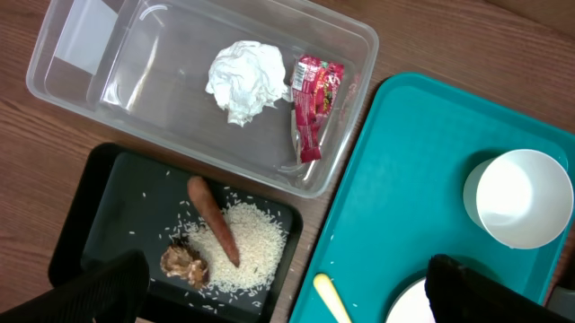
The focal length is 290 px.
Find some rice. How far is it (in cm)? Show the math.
Location: (258, 233)
Edge pixels: (223, 209), (258, 289)
Apparent size = √((258 − 223)² + (289 − 209)²) = 87 px
Actual size ≈ 11.5 cm
Distance = focal length × actual size ÷ apparent size = 290 × 11.5 ÷ 87 = 38.3 cm
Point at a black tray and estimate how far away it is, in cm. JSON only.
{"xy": [112, 211], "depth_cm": 38.2}
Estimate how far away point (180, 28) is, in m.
0.386
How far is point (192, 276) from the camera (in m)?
0.359
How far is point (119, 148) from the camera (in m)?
0.380
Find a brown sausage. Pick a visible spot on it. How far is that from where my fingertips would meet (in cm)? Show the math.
Where the fingertips would meet: at (286, 265), depth ≈ 9.5 cm
Brown sausage: at (199, 189), depth ≈ 35.9 cm
Forward = object depth − fingertip depth = 35.9 − 9.5 = 26.4 cm
Right of the fingertips ≈ -11.0 cm
Down from the fingertips ≈ 0.0 cm
Straight-line distance = √(forward² + right² + down²) = √(26.4² + (-11.0)² + 0.0²) = 28.6 cm
